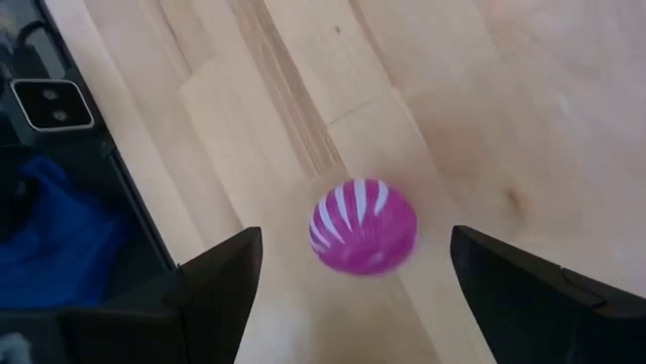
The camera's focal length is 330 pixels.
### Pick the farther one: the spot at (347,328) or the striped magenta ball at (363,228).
That's the spot at (347,328).

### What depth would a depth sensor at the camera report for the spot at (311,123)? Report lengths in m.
I'd estimate 0.195 m.

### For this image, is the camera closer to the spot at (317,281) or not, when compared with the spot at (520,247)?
no

